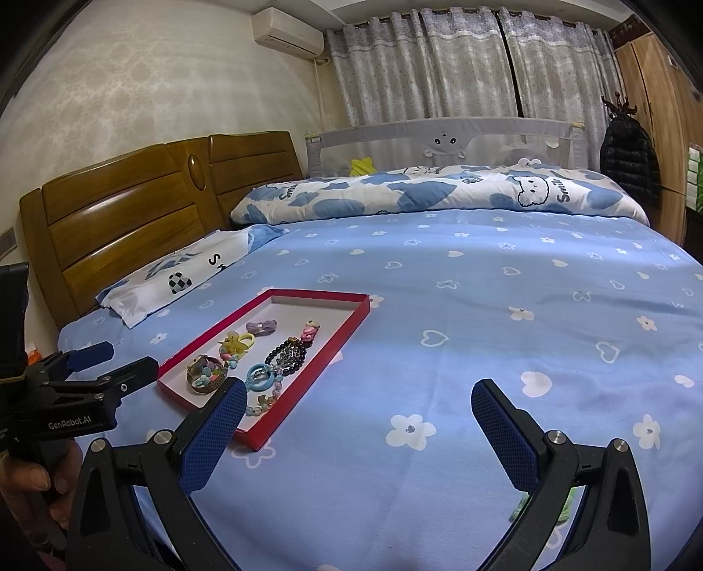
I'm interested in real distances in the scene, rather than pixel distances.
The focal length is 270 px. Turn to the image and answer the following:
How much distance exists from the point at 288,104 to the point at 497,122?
59.29 inches

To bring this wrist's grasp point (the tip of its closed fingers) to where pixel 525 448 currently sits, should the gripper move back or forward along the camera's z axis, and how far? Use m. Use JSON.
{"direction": "back", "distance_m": 0.073}

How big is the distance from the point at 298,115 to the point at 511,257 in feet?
6.709

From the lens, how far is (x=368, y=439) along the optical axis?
0.701 ft

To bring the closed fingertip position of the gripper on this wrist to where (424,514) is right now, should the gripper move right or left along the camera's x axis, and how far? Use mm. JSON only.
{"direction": "right", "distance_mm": 46}

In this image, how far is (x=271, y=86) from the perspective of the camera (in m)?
1.443

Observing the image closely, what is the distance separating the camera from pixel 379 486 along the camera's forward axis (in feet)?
0.559

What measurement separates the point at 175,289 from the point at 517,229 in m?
0.998

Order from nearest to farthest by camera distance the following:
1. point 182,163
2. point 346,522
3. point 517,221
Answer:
point 346,522
point 517,221
point 182,163

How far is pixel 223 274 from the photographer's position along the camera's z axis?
73.0 cm

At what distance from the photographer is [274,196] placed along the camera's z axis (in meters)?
1.240

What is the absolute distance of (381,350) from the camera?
0.331m

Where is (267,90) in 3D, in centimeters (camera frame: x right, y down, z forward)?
(-63.5, -150.2, 141.9)

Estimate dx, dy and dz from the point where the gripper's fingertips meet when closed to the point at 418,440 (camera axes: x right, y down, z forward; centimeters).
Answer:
(5.1, 8.2, 7.5)

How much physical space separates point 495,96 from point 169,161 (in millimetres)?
2304

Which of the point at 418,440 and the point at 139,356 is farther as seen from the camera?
the point at 139,356

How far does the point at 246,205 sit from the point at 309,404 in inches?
47.71

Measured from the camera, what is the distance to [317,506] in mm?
158

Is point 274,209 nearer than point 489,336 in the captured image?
No

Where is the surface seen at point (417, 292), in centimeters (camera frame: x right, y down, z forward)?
(10.2, -1.4, 44.9)

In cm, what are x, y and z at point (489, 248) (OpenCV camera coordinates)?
(31.0, -12.3, 57.3)

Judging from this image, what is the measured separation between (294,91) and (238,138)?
91.3cm

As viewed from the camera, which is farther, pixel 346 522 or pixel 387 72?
pixel 387 72

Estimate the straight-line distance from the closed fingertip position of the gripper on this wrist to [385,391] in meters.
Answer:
0.151

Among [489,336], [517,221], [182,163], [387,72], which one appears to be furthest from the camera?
[387,72]

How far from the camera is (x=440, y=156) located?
143.3 centimetres

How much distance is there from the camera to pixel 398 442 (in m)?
0.206
